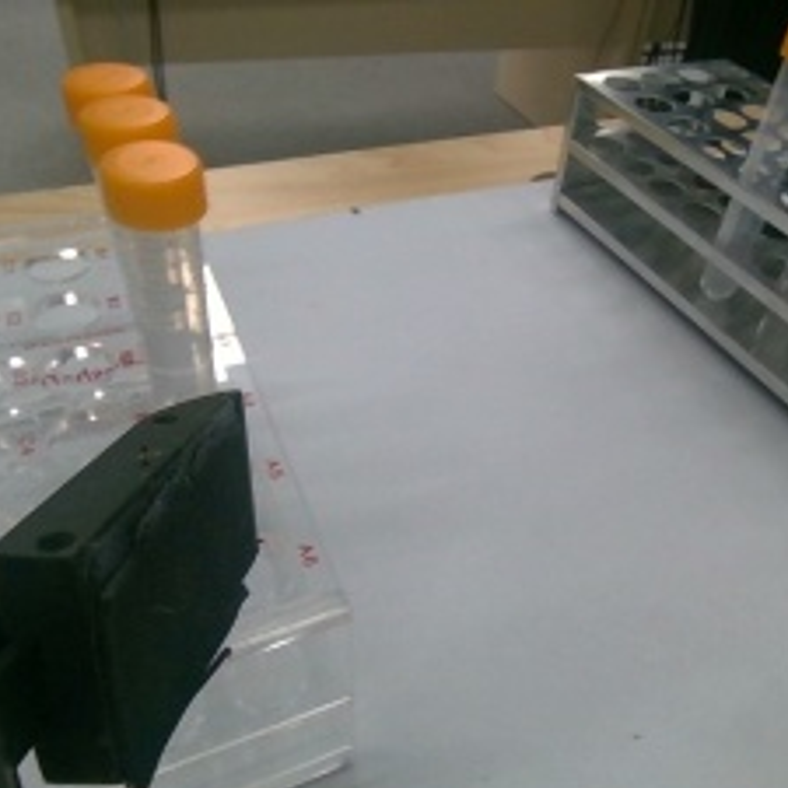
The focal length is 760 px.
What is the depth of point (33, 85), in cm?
200.7
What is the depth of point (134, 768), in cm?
6.9
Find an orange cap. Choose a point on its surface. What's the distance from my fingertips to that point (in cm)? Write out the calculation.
Where the fingertips would meet: at (547, 434), depth ≈ 11.2 cm
Orange cap: at (152, 176), depth ≈ 15.5 cm
Forward = object depth - fingertip depth = 15.5 - 11.2 = 4.3 cm
Right of the fingertips ≈ -7.7 cm
Down from the fingertips ≈ -5.2 cm
Distance = √(forward² + right² + down²) = √(4.3² + (-7.7)² + (-5.2)²) = 10.2 cm
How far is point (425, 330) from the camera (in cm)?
32.5
